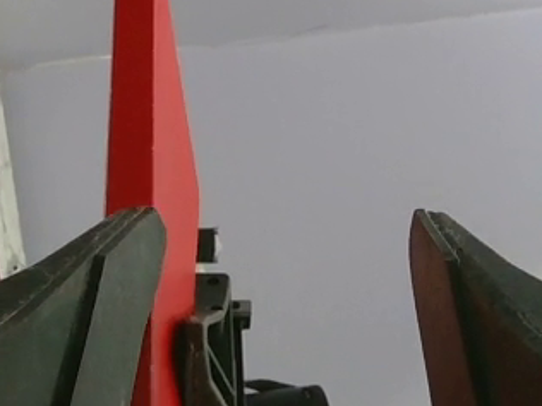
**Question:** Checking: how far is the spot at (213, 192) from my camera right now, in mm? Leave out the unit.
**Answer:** 895

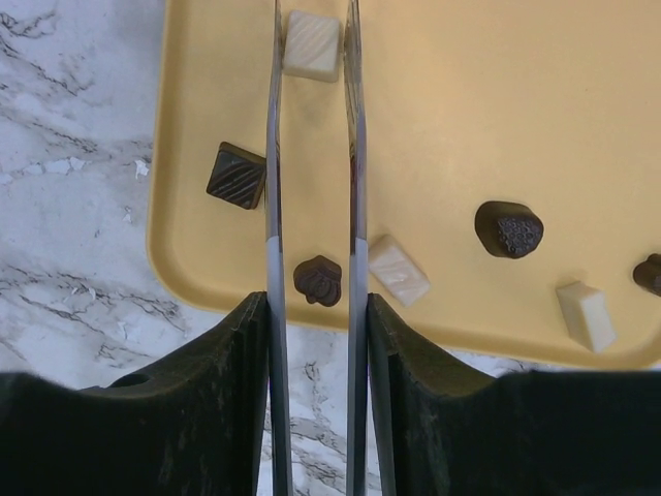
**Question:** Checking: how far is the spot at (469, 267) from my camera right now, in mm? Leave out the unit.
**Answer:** 228

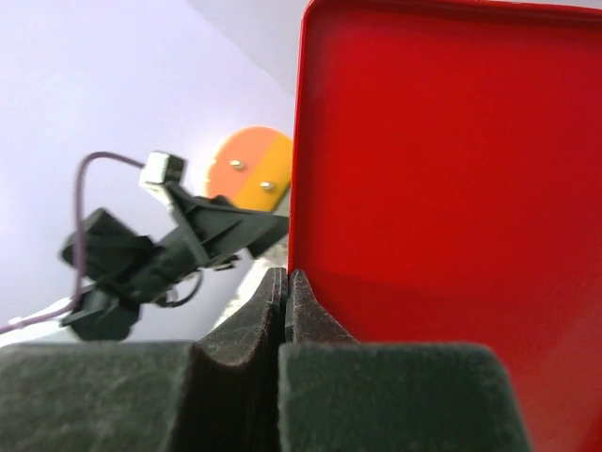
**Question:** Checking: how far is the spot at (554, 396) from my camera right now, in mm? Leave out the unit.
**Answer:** 163

